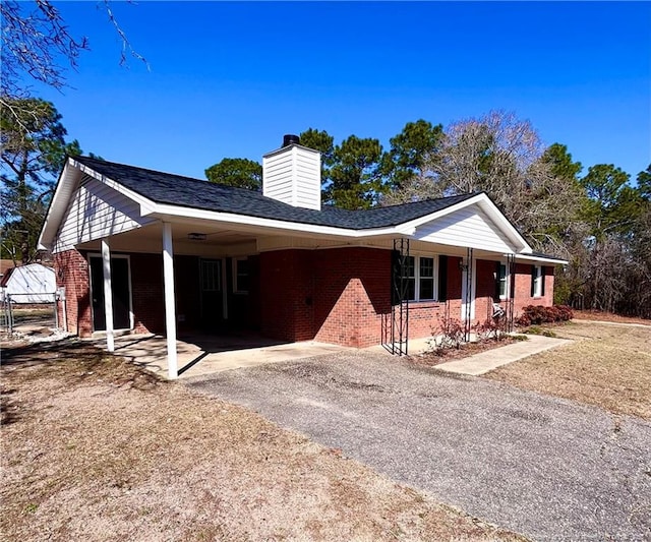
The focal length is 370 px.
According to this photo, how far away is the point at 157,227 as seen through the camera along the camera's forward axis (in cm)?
753

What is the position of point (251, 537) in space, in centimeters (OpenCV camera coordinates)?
(-49, 176, 242)

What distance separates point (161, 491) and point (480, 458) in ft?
9.53

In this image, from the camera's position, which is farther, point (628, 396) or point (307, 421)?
point (628, 396)

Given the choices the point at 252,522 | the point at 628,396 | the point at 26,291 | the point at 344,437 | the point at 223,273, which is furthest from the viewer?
the point at 26,291

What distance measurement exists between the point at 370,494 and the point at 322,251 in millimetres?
6995

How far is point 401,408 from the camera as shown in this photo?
494cm

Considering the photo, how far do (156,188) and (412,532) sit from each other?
6278 mm

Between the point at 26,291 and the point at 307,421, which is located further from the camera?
the point at 26,291

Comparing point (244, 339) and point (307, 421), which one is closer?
point (307, 421)

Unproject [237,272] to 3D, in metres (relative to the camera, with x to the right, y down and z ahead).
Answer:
(-2.94, 0.03, 12.21)

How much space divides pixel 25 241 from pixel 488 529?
98.2ft

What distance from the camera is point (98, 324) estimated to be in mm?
10812

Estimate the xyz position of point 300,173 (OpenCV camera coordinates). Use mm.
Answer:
(-701, -2748, 10289)

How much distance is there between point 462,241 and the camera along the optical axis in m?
10.2

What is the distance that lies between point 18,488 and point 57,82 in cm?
560

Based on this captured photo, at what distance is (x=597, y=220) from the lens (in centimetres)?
2638

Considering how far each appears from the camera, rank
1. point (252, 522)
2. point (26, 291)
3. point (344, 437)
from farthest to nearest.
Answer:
point (26, 291) → point (344, 437) → point (252, 522)

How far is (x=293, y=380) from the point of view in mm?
6148

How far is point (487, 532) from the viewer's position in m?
2.50

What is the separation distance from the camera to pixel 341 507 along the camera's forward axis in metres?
2.75

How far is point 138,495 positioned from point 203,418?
158 centimetres

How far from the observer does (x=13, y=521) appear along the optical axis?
262 cm
